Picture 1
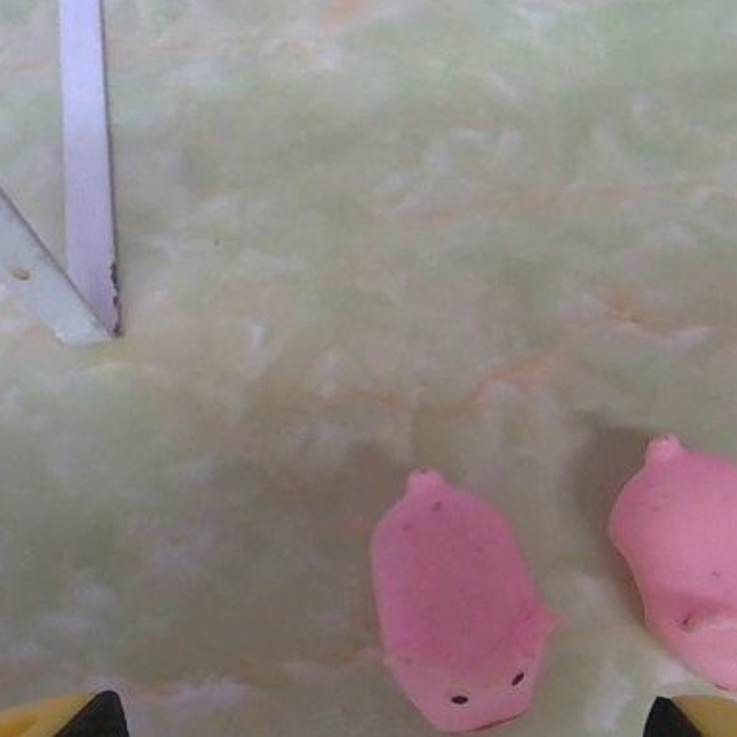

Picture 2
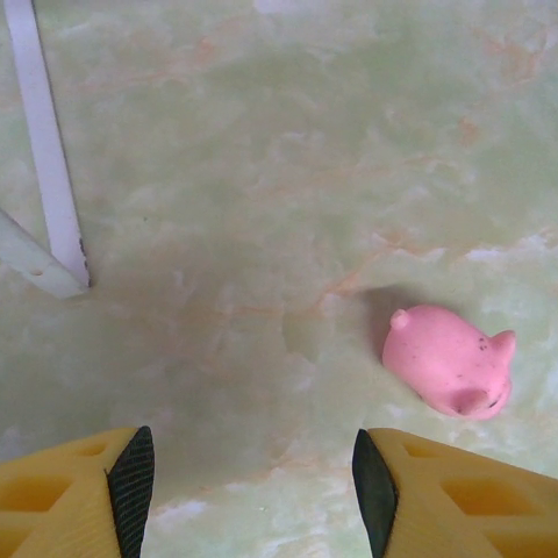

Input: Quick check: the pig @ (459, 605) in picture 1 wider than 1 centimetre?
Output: Yes
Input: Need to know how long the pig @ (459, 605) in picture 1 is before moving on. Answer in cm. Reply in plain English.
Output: It's 4.5 centimetres long.
